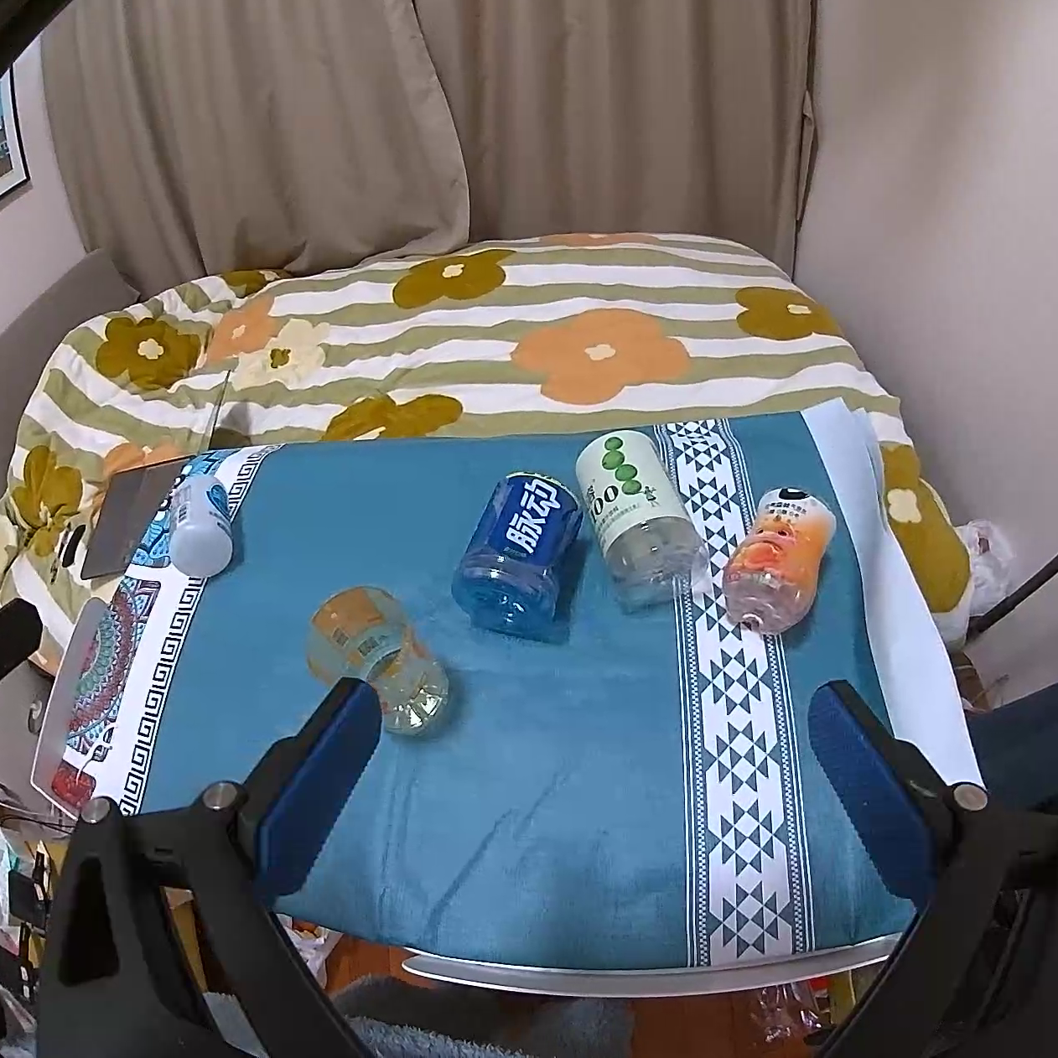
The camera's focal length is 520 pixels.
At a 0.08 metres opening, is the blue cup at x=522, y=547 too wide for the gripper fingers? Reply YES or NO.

NO.

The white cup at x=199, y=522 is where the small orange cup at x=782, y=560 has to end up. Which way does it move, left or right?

Left.

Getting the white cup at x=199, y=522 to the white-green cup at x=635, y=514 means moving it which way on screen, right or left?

Right.

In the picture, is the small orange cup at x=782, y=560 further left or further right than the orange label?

Right.

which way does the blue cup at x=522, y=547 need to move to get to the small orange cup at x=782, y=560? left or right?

Right.

